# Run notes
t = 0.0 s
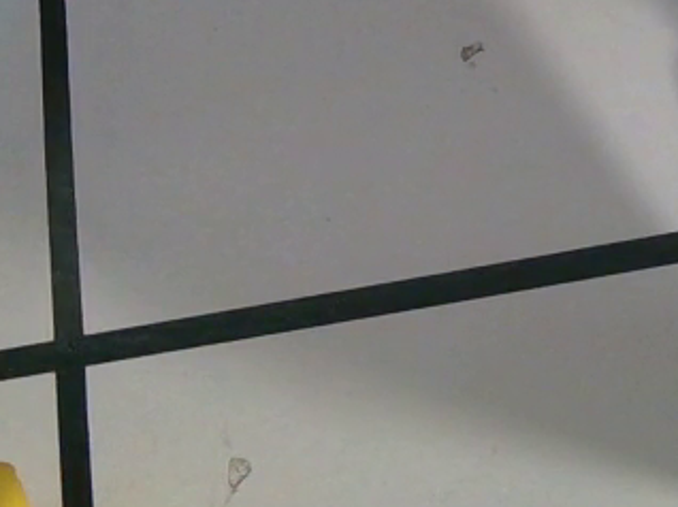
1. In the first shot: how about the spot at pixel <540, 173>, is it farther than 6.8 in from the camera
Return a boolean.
False
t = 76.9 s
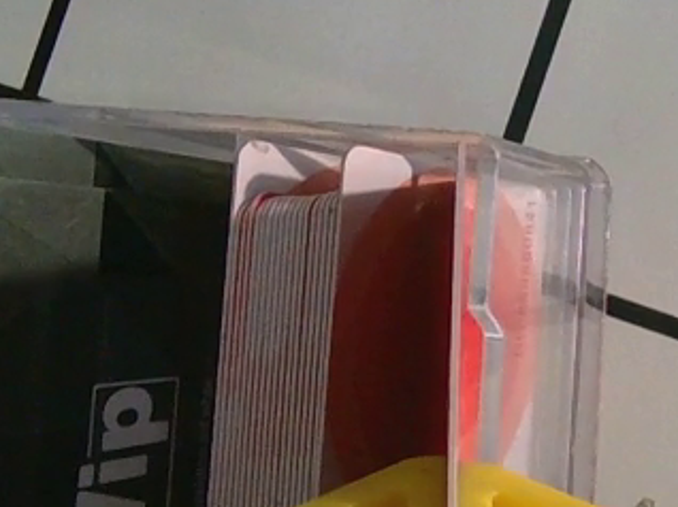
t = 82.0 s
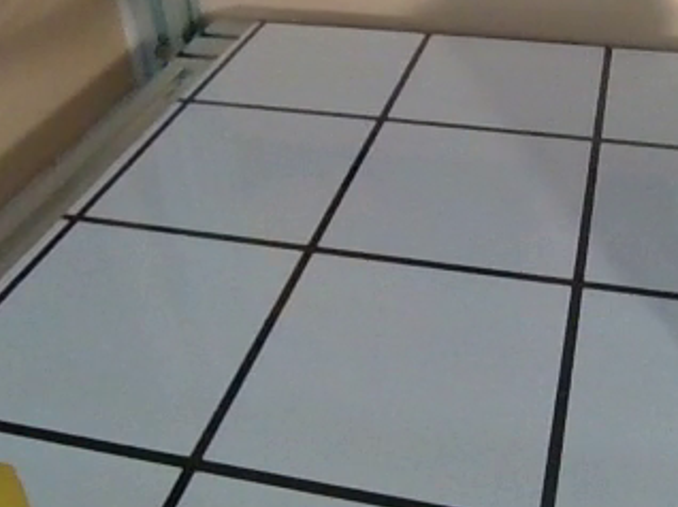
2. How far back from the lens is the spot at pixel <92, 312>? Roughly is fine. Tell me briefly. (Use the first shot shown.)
The depth at the spot at pixel <92, 312> is 4 in.
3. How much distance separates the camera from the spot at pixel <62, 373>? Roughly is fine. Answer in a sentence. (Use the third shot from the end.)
The spot at pixel <62, 373> has a depth from the camera of 4 in.
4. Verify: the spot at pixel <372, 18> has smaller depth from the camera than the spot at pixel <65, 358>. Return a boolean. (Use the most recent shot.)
False
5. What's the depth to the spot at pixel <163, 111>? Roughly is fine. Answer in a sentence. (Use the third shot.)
The spot at pixel <163, 111> is at a depth of 17 in.
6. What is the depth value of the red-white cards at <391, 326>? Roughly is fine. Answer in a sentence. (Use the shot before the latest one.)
The z-distance from the camera to the red-white cards at <391, 326> is 4 in.
